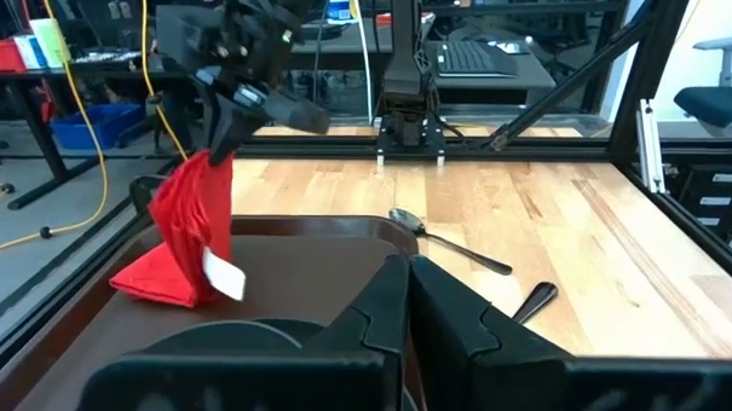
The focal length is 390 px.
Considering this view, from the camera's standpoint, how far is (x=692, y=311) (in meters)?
0.397

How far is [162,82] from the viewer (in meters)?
1.965

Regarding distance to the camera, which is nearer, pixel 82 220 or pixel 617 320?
pixel 617 320

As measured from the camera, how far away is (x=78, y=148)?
2.909m

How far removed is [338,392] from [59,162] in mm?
3310

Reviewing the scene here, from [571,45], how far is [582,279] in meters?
3.535

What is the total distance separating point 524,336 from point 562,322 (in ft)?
1.252

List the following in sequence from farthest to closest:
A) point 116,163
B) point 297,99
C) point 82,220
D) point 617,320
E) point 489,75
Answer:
point 116,163 > point 82,220 > point 489,75 > point 617,320 > point 297,99

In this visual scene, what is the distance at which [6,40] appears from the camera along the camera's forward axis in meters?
1.873

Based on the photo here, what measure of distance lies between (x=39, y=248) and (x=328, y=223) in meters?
2.154

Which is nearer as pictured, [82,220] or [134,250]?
[134,250]

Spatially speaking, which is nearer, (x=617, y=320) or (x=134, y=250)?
(x=617, y=320)

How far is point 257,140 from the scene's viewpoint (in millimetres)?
800

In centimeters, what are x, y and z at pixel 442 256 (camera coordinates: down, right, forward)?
(6.4, 9.4, 48.6)

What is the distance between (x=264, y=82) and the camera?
13.36 inches

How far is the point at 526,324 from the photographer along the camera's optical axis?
38.9 centimetres

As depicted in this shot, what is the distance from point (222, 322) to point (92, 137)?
3.194 metres

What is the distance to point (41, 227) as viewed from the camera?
212.0 cm

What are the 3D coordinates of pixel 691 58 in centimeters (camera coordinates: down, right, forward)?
(-93.2, 206.5, 248.7)

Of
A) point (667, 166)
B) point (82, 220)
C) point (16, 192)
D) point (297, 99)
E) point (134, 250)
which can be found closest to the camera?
point (297, 99)

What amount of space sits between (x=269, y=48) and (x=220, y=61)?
0.041 meters

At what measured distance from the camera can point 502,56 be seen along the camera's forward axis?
1094mm

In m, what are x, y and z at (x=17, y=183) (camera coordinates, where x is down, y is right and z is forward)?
(-0.152, -2.372, 2.612)
